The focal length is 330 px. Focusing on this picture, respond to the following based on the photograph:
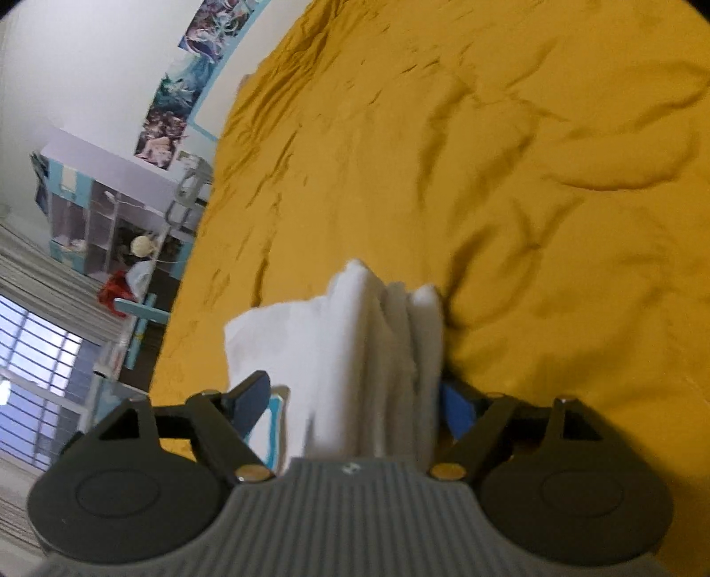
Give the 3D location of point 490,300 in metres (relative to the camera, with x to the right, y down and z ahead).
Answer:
(0.055, 0.000, 0.127)

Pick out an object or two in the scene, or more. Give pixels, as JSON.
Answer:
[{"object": "shirt", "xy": [386, 346]}]

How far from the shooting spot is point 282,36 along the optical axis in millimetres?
1200

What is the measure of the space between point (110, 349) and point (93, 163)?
1.585m

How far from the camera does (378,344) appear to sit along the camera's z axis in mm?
116

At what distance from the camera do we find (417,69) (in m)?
0.298

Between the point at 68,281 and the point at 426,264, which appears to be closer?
the point at 426,264

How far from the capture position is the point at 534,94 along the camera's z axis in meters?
0.142

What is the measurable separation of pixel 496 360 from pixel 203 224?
1440 millimetres

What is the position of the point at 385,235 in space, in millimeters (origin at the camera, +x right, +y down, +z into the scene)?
(22, -42, 218)

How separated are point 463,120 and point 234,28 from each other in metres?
1.716

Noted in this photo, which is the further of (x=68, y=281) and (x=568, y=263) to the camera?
(x=68, y=281)

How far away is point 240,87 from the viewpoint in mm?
1396

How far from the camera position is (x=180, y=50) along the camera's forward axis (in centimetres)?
124.5

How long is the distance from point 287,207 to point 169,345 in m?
0.697

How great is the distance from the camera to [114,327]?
2427 mm

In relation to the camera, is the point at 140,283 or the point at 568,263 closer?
the point at 568,263

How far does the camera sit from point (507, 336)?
0.378 feet
